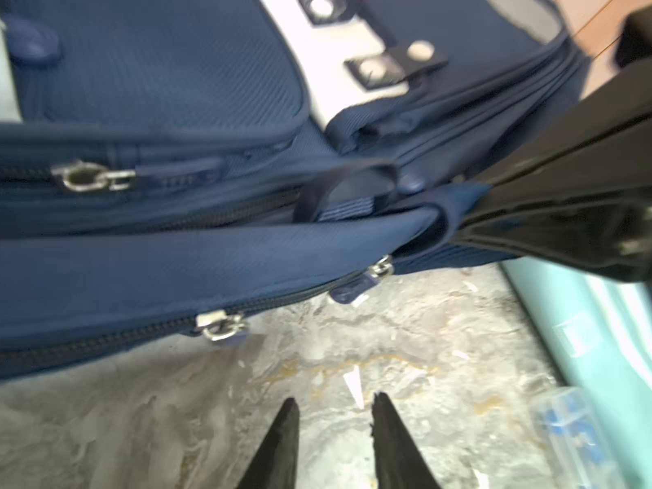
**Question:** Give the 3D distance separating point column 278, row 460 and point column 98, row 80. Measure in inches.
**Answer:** They're about 4.6 in apart.

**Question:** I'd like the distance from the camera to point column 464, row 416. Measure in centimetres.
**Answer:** The camera is 16.5 cm from point column 464, row 416.

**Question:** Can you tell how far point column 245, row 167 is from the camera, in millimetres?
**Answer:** About 101 mm.

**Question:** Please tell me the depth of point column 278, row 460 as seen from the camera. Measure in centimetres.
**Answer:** About 6.4 cm.

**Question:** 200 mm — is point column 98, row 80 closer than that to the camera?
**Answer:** Yes

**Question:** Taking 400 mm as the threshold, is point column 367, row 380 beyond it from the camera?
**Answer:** No

